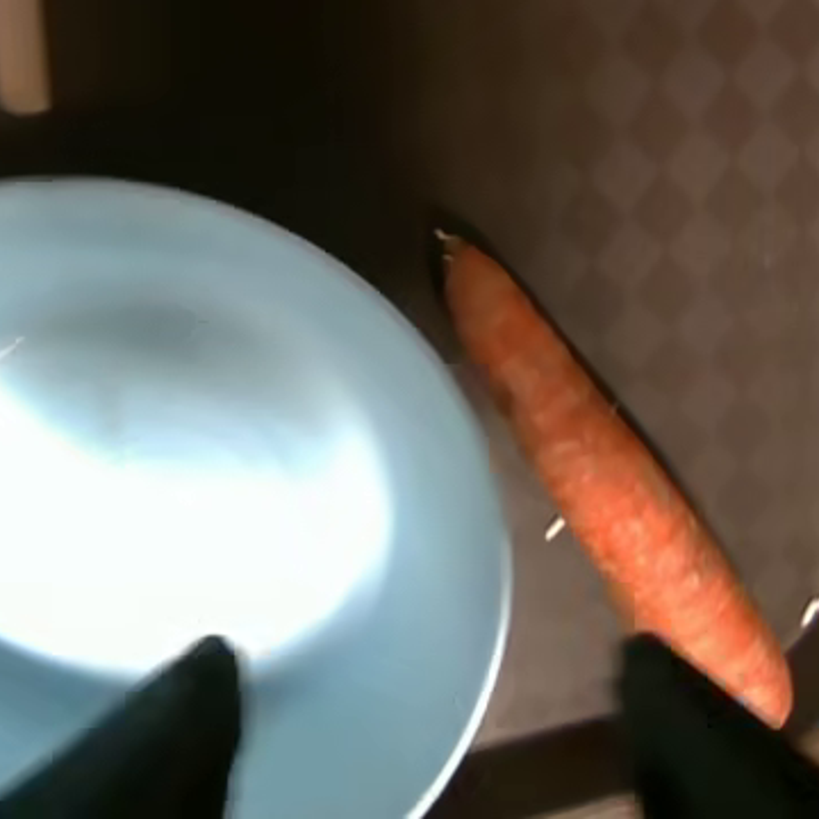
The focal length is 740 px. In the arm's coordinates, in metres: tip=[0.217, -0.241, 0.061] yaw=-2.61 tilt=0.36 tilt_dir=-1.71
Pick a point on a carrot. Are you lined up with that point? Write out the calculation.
Carrot: at (610, 513)
Going straight down, the gripper lands at: (355, 535)
Gap right in the image ≈ 0.050 m
Gap up in the image ≈ 0.004 m
Image right, in the arm's axes = (cos(yaw), sin(yaw)) = (cos(-2.61), sin(-2.61)) = (-0.862, -0.507)
Image up, in the arm's axes = (-sin(yaw), cos(yaw)) = (0.507, -0.862)
Move = gap right * image right + gap up * image up = 0.050 * (-0.862, -0.507) + 0.004 * (0.507, -0.862) = (-0.041, -0.029) m
New position = tip + move = (0.217, -0.241) + (-0.041, -0.029) = (0.176, -0.270) m
Length of the move = sqrt((-0.041)^2 + (-0.029)^2) = 0.050 m
Lined up (within 0.02 m)? 0.050 >= 0.02, so no
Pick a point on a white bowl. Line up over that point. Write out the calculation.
White bowl: at (98, 476)
Going straight down, the gripper lands at: (355, 535)
Gap right in the image ≈ -0.047 m
Gap up in the image ≈ 0.013 m
Image right, in the arm's axes = (cos(yaw), sin(yaw)) = (cos(-2.61), sin(-2.61)) = (-0.862, -0.507)
Image up, in the arm's axes = (-sin(yaw), cos(yaw)) = (0.507, -0.862)
Move = gap right * image right + gap up * image up = -0.047 * (-0.862, -0.507) + 0.013 * (0.507, -0.862) = (0.047, 0.013) m
New position = tip + move = (0.217, -0.241) + (0.047, 0.013) = (0.264, -0.228) m
Length of the move = sqrt(0.047^2 + 0.013^2) = 0.049 m
Already lined up (within 0.02 m)? 0.049 >= 0.02, so no
